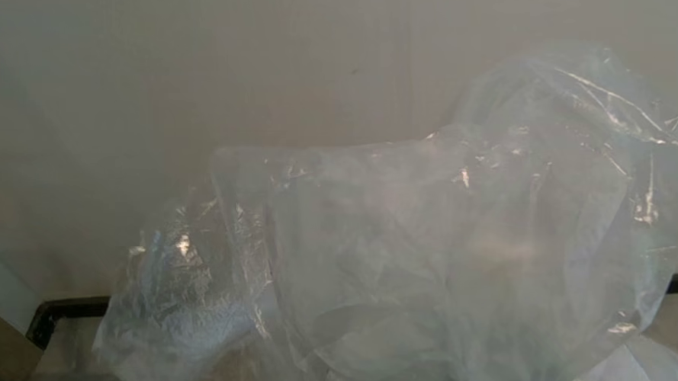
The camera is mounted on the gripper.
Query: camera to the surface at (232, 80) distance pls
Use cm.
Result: 56 cm
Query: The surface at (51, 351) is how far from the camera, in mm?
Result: 883 mm
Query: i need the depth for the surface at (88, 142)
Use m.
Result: 0.63 m
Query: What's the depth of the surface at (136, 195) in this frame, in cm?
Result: 70 cm
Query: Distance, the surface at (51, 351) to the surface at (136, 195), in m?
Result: 0.39 m
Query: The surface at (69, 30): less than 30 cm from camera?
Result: no
